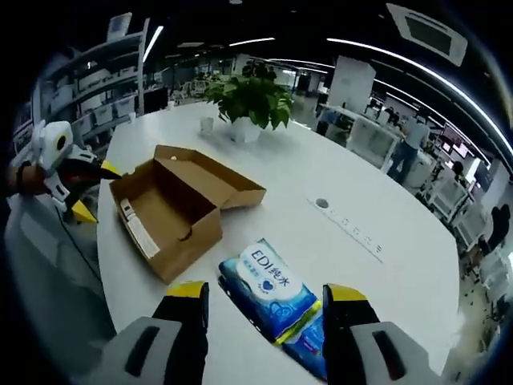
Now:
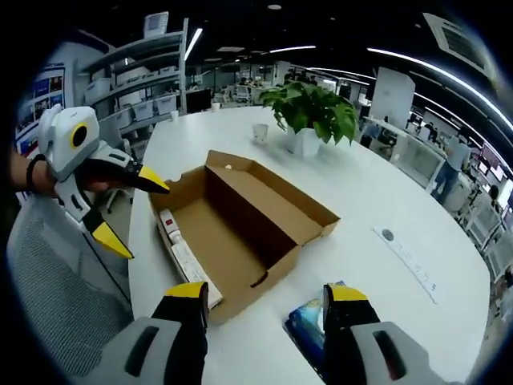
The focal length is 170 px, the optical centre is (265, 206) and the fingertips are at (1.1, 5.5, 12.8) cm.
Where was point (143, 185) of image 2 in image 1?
[105, 174]
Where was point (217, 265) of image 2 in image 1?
[159, 231]
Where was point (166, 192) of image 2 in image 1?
[119, 178]
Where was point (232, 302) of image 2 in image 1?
[169, 257]
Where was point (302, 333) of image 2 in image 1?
[231, 283]
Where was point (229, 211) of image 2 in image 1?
[173, 193]
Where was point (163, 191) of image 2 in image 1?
[118, 177]
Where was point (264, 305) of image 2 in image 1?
[204, 265]
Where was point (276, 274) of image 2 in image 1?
[203, 234]
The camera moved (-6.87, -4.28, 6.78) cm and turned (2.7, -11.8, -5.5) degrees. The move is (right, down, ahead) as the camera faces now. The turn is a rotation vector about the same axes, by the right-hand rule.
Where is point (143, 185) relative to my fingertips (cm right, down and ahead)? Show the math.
In image 1: (105, 174)
Lens distortion: too large to triangulate
Depth ≈ 17.3 cm
Right of the camera ≈ -15.3 cm
Down from the camera ≈ -2.6 cm
Offset = (right, down, depth) − fingertips = (-15.3, -2.6, 17.3) − (1.1, 5.5, 12.8) = (-16.4, -8.1, 4.5) cm
Would closing now pinch that exact spot? no
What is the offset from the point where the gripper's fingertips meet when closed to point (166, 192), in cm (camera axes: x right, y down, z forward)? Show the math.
In image 1: (119, 178)
Lens distortion: too large to triangulate
Depth ≈ 19.4 cm
Right of the camera ≈ -12.9 cm
Down from the camera ≈ -1.8 cm
Offset = (right, down, depth) − fingertips = (-12.9, -1.8, 19.4) − (1.1, 5.5, 12.8) = (-14.0, -7.3, 6.6) cm
Would closing now pinch that exact spot? no
